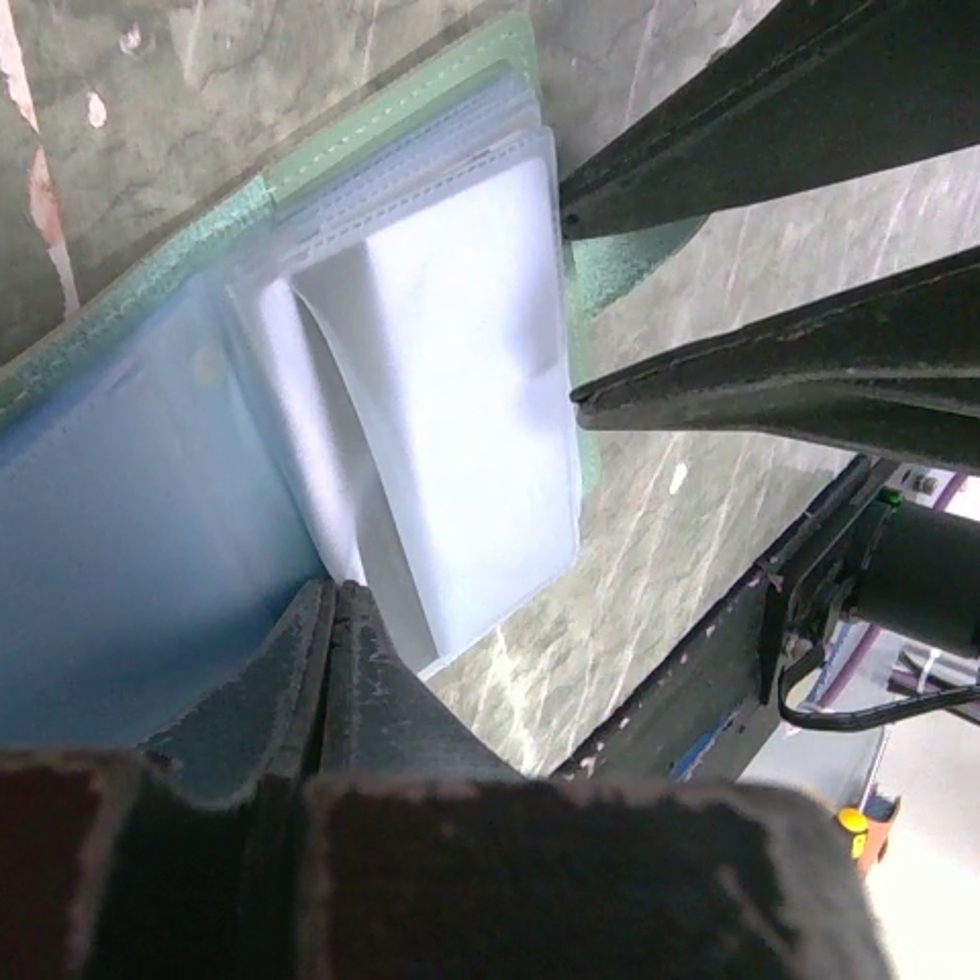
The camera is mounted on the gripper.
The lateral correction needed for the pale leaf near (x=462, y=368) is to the right.
